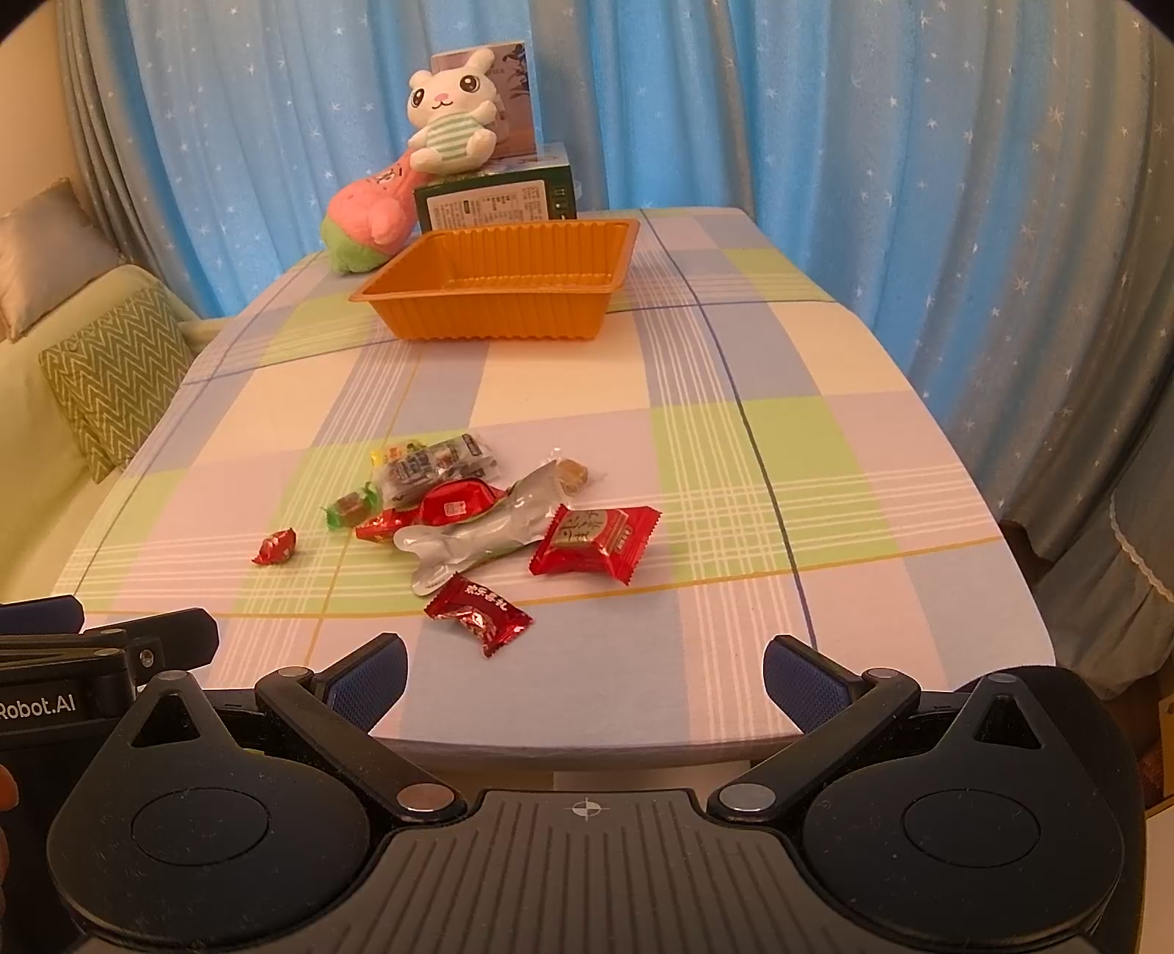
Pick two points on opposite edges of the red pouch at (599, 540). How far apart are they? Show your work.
Actual span ≈ 5.8 cm
Edges: (545, 535), (645, 546)
Span in the image = √((645 - 545)² + (546 - 535)²) = 101 px
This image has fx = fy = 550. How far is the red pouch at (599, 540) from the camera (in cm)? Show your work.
Distance = focal length · actual span / span in the image = 550 · 5.8 / 101 = 31.6 cm
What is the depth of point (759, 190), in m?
0.808
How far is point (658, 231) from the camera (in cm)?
73.0
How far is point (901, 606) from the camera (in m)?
0.283
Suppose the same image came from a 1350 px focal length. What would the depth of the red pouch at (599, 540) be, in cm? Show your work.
Distance = focal length · actual span / span in the image = 1350 · 5.8 / 101 = 77.5 cm
